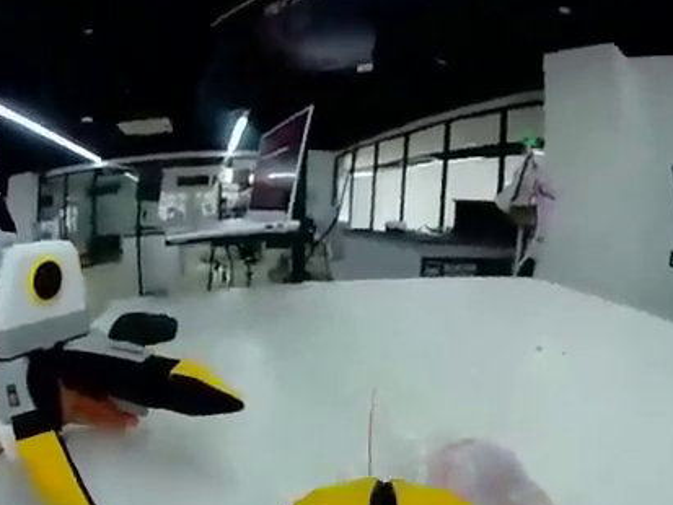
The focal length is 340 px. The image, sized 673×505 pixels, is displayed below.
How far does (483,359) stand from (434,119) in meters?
4.983

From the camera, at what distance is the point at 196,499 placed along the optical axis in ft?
0.498

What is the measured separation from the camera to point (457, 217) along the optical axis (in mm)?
4053

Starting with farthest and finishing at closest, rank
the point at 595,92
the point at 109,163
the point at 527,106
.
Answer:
the point at 109,163
the point at 527,106
the point at 595,92

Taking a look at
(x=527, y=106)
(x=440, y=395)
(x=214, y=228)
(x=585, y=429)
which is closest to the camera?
(x=585, y=429)

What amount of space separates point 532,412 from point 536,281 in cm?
88.9

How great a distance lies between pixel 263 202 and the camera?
82.8 centimetres

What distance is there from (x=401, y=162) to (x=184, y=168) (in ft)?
11.687

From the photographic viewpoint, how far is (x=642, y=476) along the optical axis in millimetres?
132

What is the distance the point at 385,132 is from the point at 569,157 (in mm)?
3531

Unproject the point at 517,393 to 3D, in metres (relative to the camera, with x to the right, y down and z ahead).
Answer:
(0.176, 0.132, 0.281)

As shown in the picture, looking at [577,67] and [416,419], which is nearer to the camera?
[416,419]

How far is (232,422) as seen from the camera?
238 millimetres

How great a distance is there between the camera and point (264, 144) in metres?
0.908

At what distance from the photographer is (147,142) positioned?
517.5 centimetres

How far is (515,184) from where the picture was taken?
254.1cm

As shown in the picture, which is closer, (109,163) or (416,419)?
(416,419)

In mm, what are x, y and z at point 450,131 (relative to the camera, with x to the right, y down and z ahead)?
(1564, -1807, 4575)

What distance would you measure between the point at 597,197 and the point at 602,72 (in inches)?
45.04

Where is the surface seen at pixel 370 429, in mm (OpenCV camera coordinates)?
(24, 132, 233)

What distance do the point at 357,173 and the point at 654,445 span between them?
5976 mm

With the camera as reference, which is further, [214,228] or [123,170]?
[123,170]

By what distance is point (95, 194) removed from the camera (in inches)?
188.54
